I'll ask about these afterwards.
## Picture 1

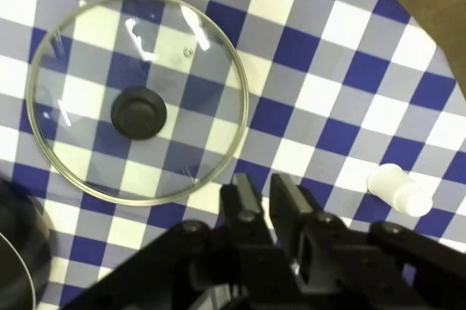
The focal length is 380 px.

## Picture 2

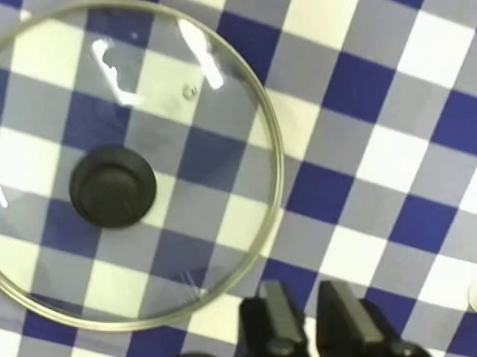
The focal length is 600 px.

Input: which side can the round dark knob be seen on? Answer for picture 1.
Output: left
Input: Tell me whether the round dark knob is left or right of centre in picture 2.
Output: left
